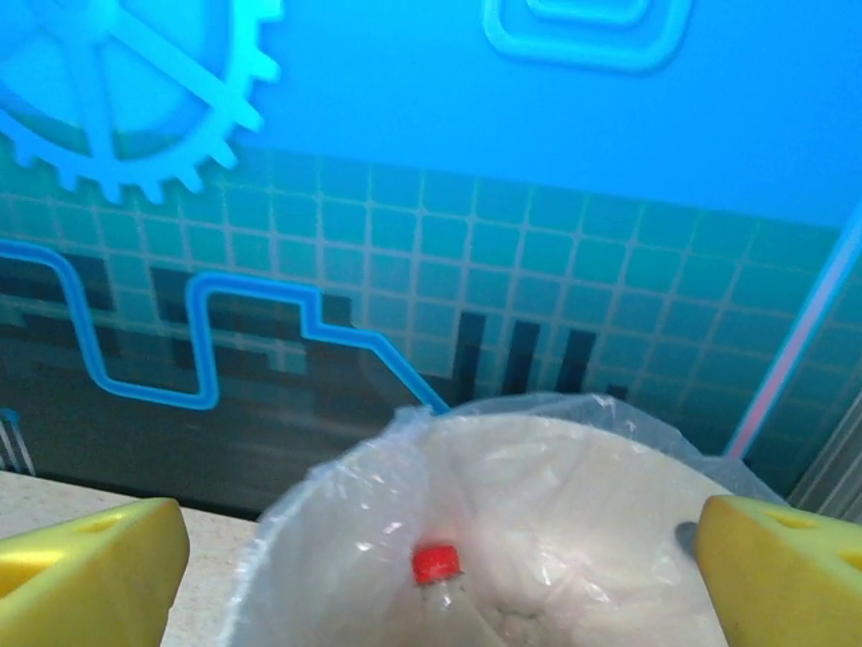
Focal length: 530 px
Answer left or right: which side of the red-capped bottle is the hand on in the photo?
left
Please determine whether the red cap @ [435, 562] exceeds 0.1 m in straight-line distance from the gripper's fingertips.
Yes
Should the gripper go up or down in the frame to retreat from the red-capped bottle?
up
